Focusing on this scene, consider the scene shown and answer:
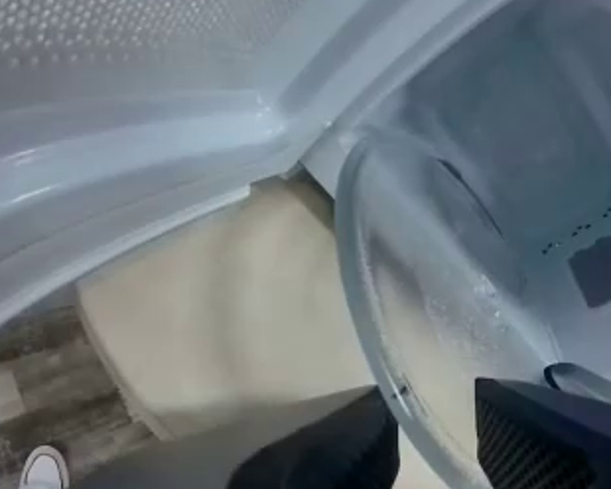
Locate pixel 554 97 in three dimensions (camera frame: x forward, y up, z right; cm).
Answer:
(25.2, 18.9, 28.9)

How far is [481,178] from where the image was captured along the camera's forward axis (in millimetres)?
362

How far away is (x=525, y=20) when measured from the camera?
8.34 inches

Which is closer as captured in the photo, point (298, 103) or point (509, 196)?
point (298, 103)

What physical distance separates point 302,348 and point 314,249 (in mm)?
63

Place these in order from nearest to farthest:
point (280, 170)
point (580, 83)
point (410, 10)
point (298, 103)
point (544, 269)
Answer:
point (410, 10)
point (298, 103)
point (280, 170)
point (580, 83)
point (544, 269)

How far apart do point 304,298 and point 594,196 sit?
40.7cm

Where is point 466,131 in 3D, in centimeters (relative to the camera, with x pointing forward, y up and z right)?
(34.1, 15.6, 20.4)

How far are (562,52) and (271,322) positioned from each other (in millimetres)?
371

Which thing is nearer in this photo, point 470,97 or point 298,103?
point 298,103

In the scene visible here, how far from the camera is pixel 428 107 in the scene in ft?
1.131

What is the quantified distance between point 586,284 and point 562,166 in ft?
0.567

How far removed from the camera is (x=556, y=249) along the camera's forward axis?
1.008 feet

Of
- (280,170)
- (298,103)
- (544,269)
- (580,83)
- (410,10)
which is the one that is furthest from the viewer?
(544,269)

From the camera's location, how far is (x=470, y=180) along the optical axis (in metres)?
0.373

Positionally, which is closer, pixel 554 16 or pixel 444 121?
pixel 554 16

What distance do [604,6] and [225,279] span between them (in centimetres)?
27.8

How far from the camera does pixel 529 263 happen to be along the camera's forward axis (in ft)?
1.124

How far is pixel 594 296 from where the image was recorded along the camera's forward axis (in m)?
0.207

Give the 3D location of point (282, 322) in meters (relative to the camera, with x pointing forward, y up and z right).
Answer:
(0.169, -0.042, -0.013)

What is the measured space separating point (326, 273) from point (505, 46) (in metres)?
0.336

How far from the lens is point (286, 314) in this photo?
0.564 feet

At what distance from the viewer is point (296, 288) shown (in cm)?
18.2
